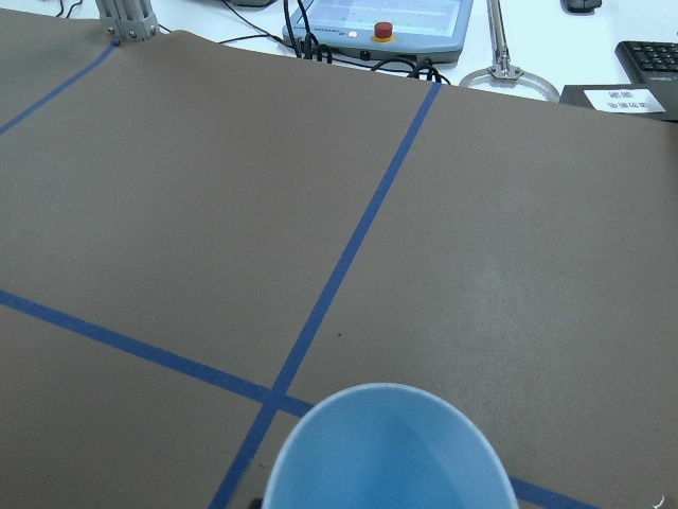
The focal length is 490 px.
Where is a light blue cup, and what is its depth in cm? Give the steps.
Pixel: (385, 445)
Opposite edges: (284, 446), (489, 446)
Apparent span = 489 - 284 = 205 px
True span ≈ 6.6 cm
Depth = focal length · true span / apparent span = 490 · 6.6 / 205 = 15.8 cm
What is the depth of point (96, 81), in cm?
56.5
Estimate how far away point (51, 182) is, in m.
0.446
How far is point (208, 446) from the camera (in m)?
0.282
